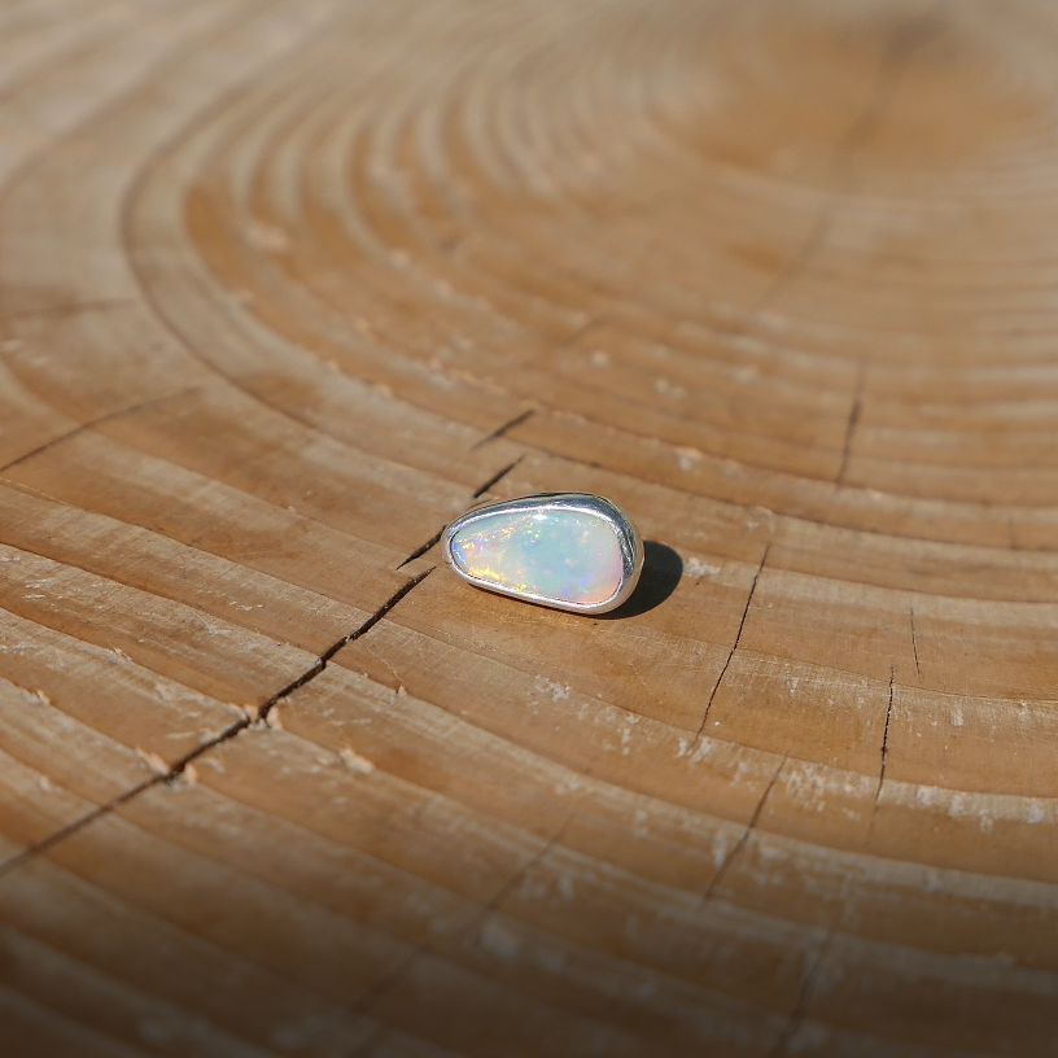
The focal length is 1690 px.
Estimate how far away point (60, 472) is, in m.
0.128
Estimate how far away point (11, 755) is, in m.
0.106
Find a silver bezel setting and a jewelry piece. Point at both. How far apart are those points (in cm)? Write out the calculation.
Silver bezel setting: at (558, 503), depth ~ 12.2 cm
Jewelry piece: at (550, 550), depth ~ 12.2 cm
Gap across the image ~ 0.3 cm
Depth gap = 12.2 - 12.2 = 0.0 cm
Total distance = sqrt(gap across the image**2 + depth gap**2) = sqrt(0.3**2 + 0.0**2) = 0.3 cm
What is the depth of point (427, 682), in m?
0.114
